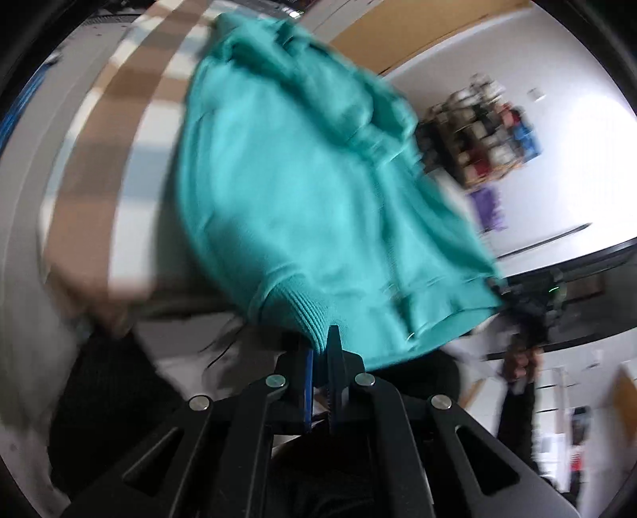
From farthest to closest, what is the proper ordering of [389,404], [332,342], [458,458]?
[332,342] > [389,404] > [458,458]

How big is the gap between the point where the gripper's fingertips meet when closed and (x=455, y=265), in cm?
26.2

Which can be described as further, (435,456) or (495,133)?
(495,133)

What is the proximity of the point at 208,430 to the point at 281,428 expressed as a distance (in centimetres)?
2.2

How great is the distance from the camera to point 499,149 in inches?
40.05

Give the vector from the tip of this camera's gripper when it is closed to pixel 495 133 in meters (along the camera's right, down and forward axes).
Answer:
(1.077, -0.878, 0.878)

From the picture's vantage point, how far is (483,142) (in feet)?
3.56

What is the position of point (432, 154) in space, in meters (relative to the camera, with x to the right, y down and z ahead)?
(0.755, -0.780, 1.349)

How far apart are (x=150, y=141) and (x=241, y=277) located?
0.376 ft

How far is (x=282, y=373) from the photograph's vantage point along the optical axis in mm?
82

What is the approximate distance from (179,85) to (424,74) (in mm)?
2314

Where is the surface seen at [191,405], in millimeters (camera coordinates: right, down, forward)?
(-39, 41, 60)

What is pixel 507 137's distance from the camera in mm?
963

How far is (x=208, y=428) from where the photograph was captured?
0.06 meters

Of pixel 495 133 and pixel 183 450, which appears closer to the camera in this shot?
pixel 183 450

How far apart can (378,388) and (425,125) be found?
1.84 meters

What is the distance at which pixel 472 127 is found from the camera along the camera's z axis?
1.11 metres

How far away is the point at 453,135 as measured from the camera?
120.7 centimetres

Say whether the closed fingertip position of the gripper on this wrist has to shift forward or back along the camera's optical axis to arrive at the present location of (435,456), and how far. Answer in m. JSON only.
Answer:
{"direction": "back", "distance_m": 0.083}

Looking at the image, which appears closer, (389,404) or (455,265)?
(389,404)

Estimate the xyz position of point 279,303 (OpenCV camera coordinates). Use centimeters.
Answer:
(-1.7, 1.4, 11.1)

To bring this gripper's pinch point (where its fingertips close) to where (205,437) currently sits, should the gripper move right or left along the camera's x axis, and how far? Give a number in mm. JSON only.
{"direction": "left", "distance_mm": 31}

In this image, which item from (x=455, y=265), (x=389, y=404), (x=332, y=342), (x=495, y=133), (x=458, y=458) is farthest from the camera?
(x=495, y=133)

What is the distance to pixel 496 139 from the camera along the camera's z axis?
101.3 centimetres

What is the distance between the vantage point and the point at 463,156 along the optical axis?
120.4 centimetres

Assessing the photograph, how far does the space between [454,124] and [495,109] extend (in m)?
0.32

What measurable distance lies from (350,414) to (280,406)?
21 millimetres
